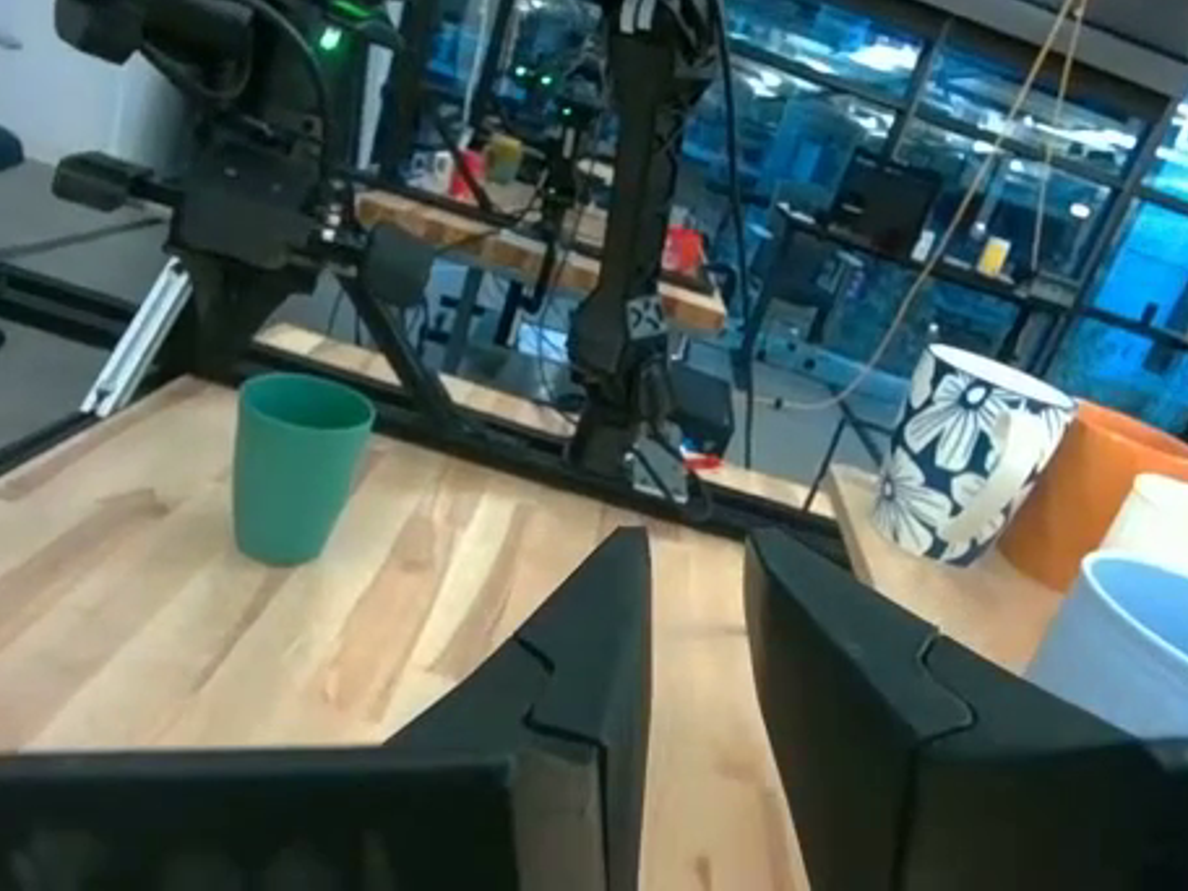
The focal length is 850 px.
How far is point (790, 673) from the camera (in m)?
0.088
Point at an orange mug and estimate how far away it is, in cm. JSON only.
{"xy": [1113, 449], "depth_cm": 45.4}
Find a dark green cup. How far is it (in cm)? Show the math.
Position in the image: (295, 504)
Opposite edges: (294, 563), (309, 376)
Size in pixels = sqrt((309 - 294)**2 + (563 - 376)**2) = 188 px
Real size ~ 11.7 cm
Distance = focal length * real size / size in pixels = 850 * 11.7 / 188 = 52.9 cm
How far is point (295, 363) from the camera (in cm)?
75.6
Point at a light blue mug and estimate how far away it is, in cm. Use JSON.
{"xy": [1165, 655], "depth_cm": 21.9}
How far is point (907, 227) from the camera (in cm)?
425.0
